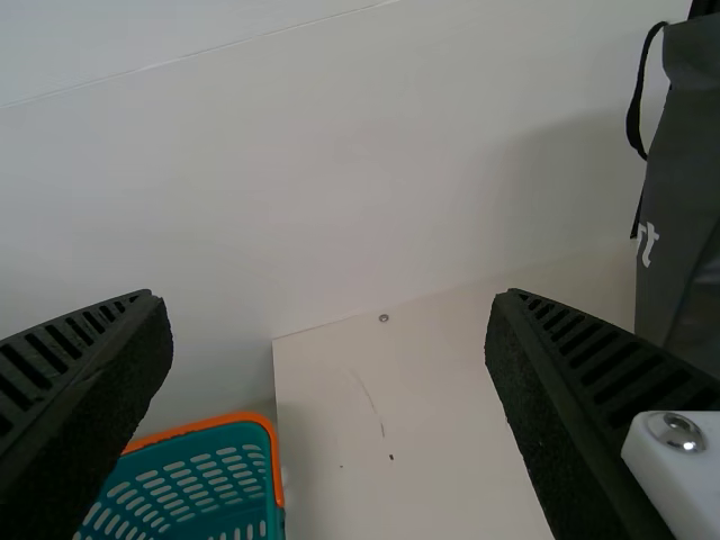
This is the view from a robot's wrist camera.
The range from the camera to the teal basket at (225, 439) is 515 mm.
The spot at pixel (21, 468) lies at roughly 63 mm from the camera.
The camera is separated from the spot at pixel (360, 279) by 612 mm.
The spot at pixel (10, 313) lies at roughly 535 mm from the camera.
